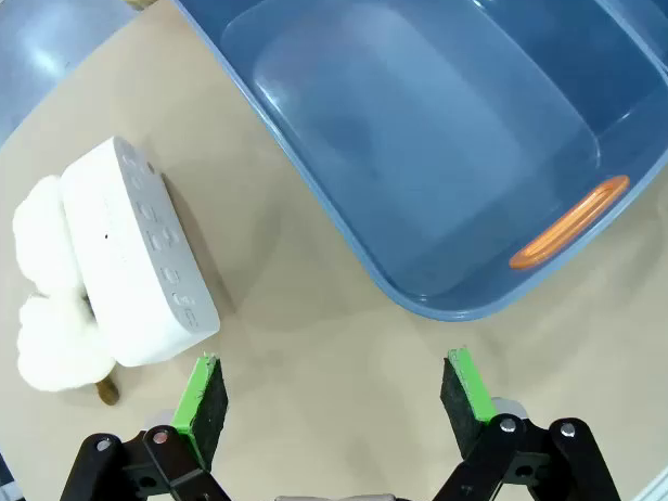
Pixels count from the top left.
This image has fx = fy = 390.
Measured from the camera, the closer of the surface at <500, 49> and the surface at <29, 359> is the surface at <29, 359>.
